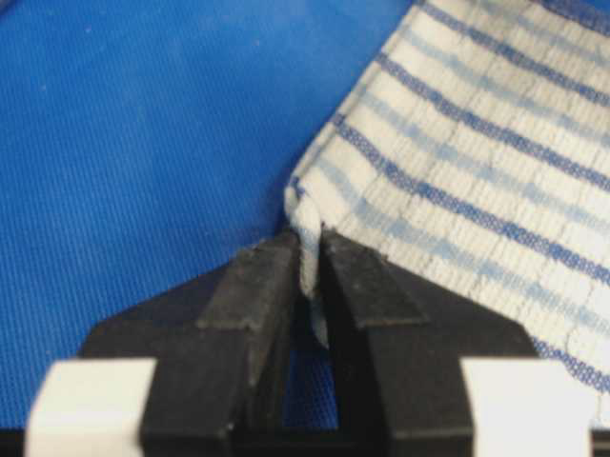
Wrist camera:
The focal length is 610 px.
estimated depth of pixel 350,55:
18.9 centimetres
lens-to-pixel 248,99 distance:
17.9 centimetres
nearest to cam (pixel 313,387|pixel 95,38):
pixel 313,387
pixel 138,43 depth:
18.6 centimetres
